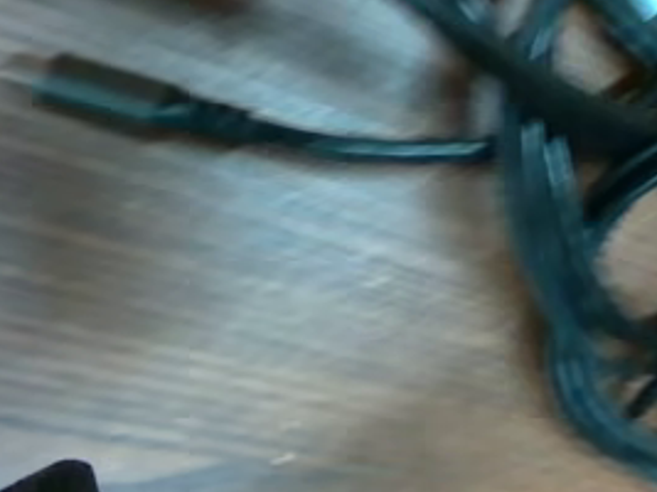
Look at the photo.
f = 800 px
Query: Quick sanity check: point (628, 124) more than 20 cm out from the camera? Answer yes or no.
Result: no
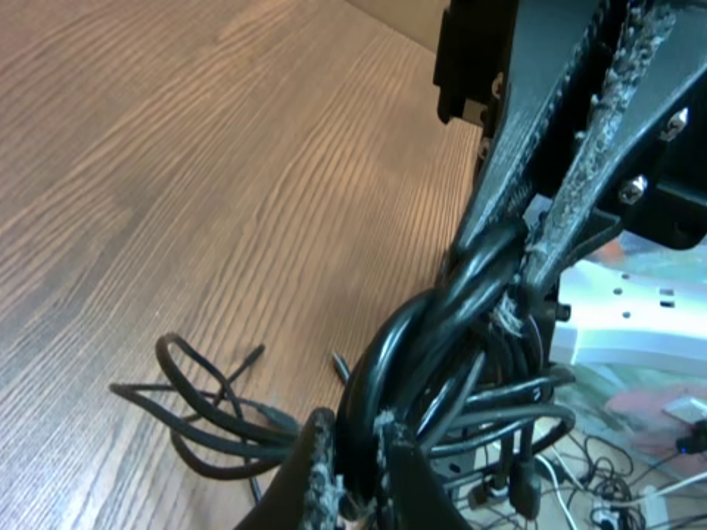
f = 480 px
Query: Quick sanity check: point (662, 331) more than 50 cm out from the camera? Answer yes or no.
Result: no
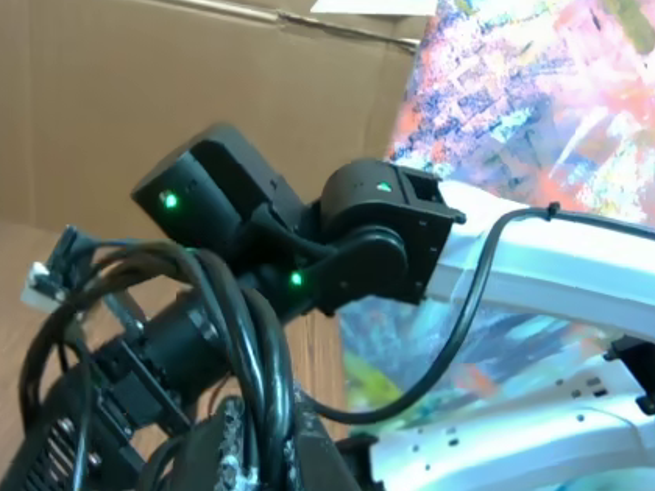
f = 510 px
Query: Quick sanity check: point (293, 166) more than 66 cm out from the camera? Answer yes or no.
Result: yes
